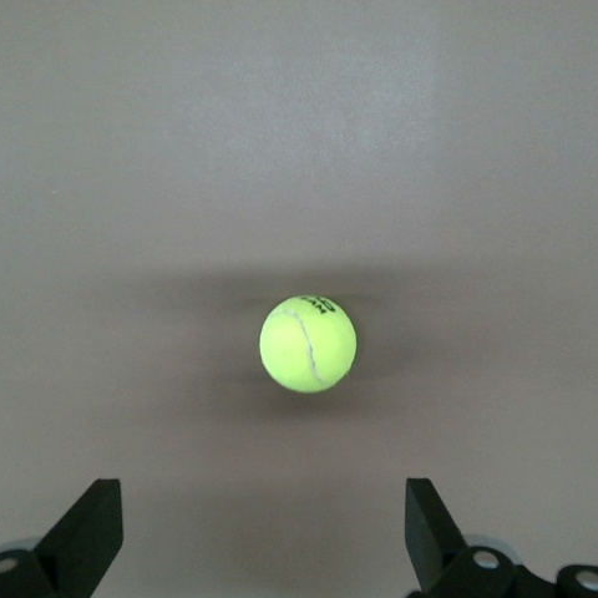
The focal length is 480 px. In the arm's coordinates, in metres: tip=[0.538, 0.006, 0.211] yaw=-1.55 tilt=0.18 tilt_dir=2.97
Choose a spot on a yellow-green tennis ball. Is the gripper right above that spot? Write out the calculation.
Yellow-green tennis ball: pixel (307, 343)
Going straight down, the gripper lands at: (287, 338)
Offset right in the picture ~ 0.012 m
Offset up in the picture ~ -0.002 m
Picture right, in the arm's axes = (cos(yaw), sin(yaw)) = (cos(-1.55), sin(-1.55)) = (0.021, -1.000)
Picture up, in the arm's axes = (-sin(yaw), cos(yaw)) = (1.000, 0.021)
Move = offset right * picture right + offset up * picture up = 0.012 * (0.021, -1.000) + (-0.002) * (1.000, 0.021) = (-0.002, -0.012) m
Goal = tip + move = (0.538, 0.006) + (-0.002, -0.012) = (0.536, -0.006) m
Length of the move = sqrt((-0.002)**2 + (-0.012)**2) = 0.012 m
Lined up (within 0.02 m)? 0.012 < 0.02, so yes
